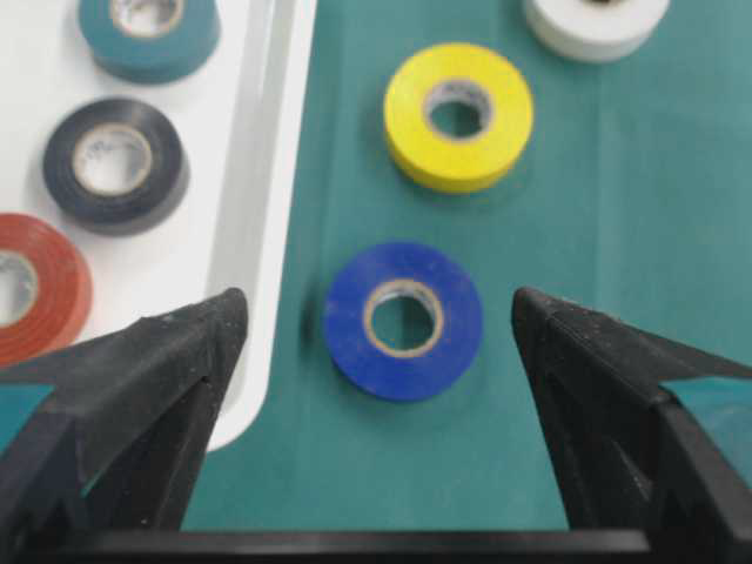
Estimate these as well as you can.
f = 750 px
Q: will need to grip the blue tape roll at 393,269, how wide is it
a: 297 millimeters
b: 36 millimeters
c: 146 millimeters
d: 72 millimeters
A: d
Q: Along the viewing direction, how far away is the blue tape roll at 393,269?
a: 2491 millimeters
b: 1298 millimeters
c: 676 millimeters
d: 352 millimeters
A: d
